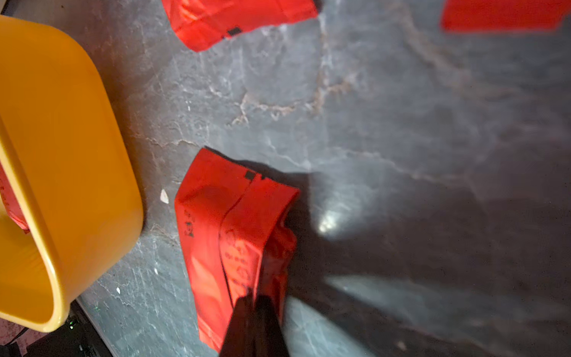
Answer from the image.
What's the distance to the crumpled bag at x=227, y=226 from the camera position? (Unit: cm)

8.6 centimeters.

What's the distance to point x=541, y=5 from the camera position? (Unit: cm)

4.6 centimeters.

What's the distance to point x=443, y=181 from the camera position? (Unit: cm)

6.6 centimeters.

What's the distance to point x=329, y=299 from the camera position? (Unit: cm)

9.3 centimeters.

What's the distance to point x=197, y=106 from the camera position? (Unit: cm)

10.7 centimeters.

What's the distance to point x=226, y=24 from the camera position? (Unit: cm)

7.8 centimeters.

